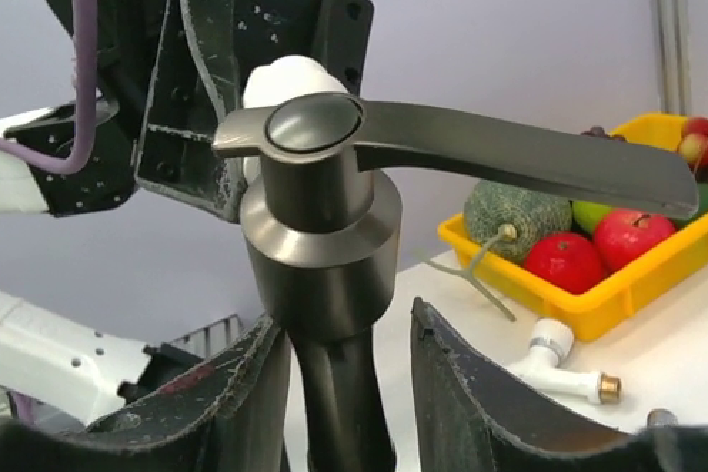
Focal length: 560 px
Query: If the gripper was sweeping rightward in the camera view to line up with the white plastic elbow fitting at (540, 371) and stopped now, which describes its error, stopped short or overshot?
Result: stopped short
Query: Would the white plastic elbow fitting need a longer hook than the dark grey metal faucet to pull it in to the camera?
Result: yes
Query: If image x increased to the left instead, would the x of the white plastic elbow fitting minus the x of the dark grey metal faucet be negative or positive?
Result: negative
Query: Assuming identical actual sizes, which would cover more pixels: the white plastic elbow fitting or the dark grey metal faucet?
Result: the dark grey metal faucet
Query: After mirroring the image left-to-right, which would appear higher, the dark grey metal faucet or the white plastic elbow fitting?
Result: the dark grey metal faucet
